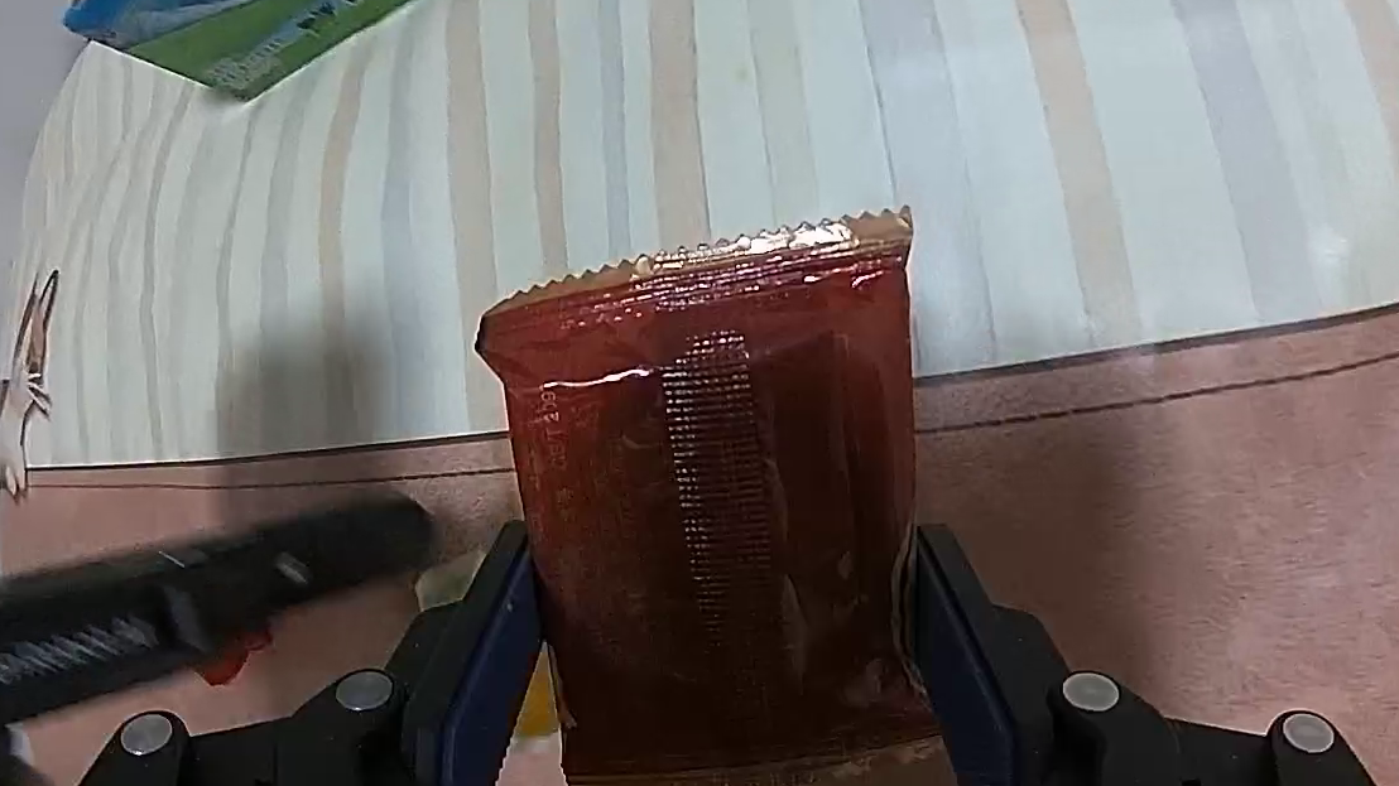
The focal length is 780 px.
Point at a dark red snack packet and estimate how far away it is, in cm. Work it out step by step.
Pixel: (712, 413)
Edges: (534, 555), (913, 482)
Size in pixels = sqrt((913 - 534)^2 + (555 - 482)^2) = 386 px
True size: about 5.5 cm
Distance = focal length * true size / size in pixels = 780 * 5.5 / 386 = 11.1 cm
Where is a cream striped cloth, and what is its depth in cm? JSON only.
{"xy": [1182, 19], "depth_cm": 16.1}
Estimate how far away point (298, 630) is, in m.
0.26
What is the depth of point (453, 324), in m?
0.24
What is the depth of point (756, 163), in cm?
20.1
